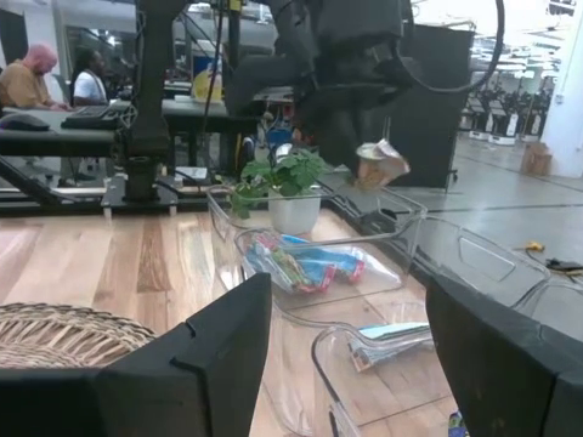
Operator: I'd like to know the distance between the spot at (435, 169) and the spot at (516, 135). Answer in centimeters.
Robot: ~164.4 cm
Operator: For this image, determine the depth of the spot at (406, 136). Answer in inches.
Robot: Close to 145.3 in.
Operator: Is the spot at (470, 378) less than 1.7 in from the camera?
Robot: No.
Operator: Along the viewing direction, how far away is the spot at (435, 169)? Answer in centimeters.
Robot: That's 382.3 cm.
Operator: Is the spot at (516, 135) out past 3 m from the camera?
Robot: Yes.
